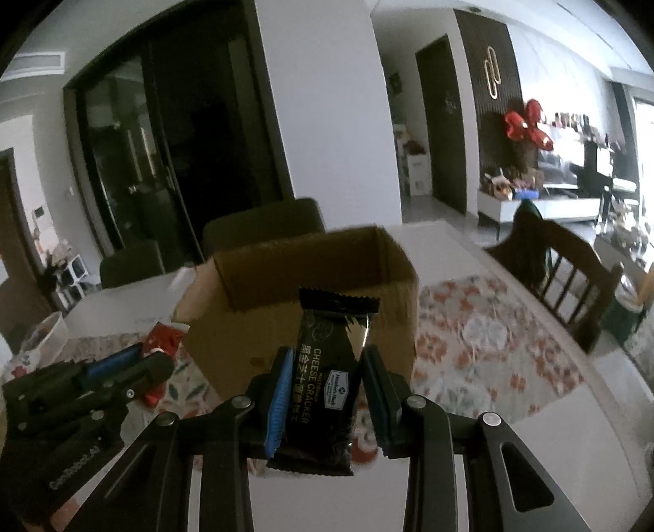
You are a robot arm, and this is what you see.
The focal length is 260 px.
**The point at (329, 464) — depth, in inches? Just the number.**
3.5

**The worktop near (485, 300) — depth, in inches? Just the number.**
14.8

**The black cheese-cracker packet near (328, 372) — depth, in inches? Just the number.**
4.2

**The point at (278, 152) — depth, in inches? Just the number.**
50.2

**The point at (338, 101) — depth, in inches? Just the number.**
46.2

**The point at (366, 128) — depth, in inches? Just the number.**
49.1

